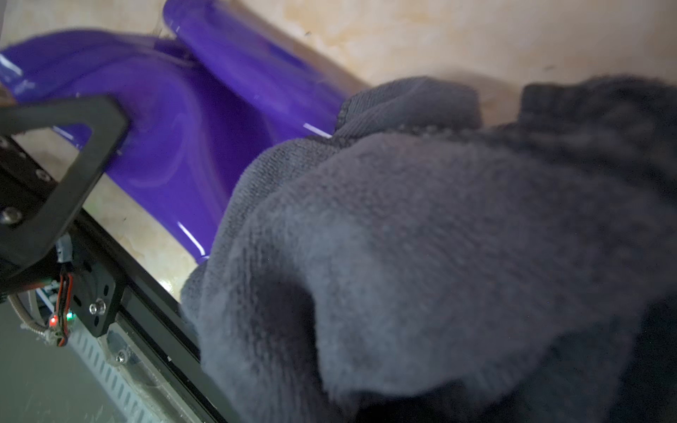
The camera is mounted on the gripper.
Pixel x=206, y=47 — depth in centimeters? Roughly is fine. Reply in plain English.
That's 14 centimetres.
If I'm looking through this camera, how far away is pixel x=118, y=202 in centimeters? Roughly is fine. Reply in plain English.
Around 24 centimetres.
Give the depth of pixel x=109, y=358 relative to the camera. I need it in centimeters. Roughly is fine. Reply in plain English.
The camera is 24 centimetres from pixel x=109, y=358.
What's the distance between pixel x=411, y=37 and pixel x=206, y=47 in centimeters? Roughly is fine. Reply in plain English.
Roughly 12 centimetres in a straight line.
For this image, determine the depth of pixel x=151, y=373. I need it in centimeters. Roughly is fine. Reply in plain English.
Somewhere near 22 centimetres.
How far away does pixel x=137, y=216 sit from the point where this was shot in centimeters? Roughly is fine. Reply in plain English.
23 centimetres from the camera.
